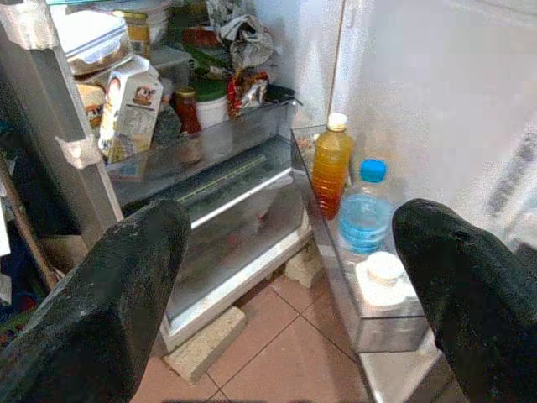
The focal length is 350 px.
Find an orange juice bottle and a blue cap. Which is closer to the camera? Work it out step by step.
Orange juice bottle: at (334, 146), depth: about 53.4 cm
Blue cap: at (373, 168), depth: about 43.2 cm
Depths: 43.2 < 53.4
Closer: blue cap
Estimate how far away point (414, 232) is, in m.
0.091
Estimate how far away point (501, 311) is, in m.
0.060
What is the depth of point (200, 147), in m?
0.744
